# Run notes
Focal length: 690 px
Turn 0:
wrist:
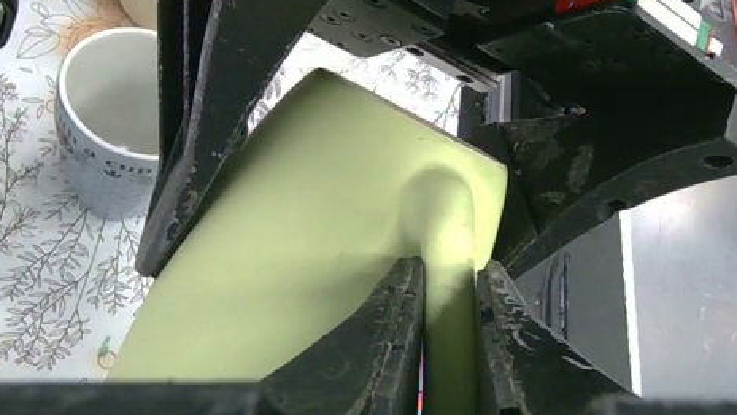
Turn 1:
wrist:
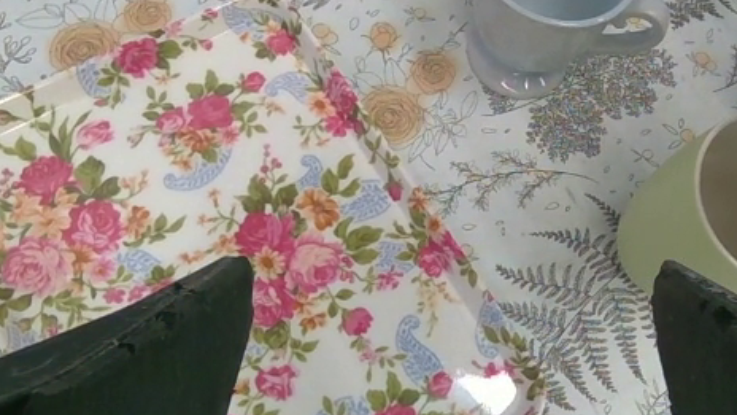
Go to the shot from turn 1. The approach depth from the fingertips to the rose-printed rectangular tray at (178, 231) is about 0.134 m.
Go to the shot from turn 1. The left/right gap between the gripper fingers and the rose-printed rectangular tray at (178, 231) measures 0.147 m left.
